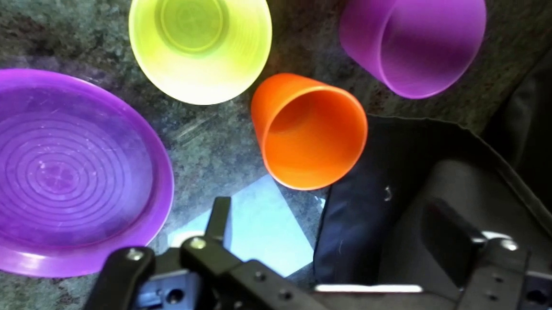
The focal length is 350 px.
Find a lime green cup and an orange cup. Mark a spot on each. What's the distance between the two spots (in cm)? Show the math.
Lime green cup: at (199, 48), depth ≈ 27.1 cm
Orange cup: at (311, 136), depth ≈ 29.3 cm
Gap in the image plane ≈ 11.1 cm
Depth gap = 29.3 − 27.1 = 2.2 cm
Distance = √(gap in the image plane² + depth gap²) = √(11.1² + 2.2²) = 11.3 cm
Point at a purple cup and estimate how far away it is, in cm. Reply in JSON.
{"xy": [424, 48], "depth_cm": 26.8}
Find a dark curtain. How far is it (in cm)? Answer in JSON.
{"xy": [380, 205], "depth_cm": 39.7}
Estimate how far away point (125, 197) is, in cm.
31.5
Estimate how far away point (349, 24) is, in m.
0.267
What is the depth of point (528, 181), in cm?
38.7
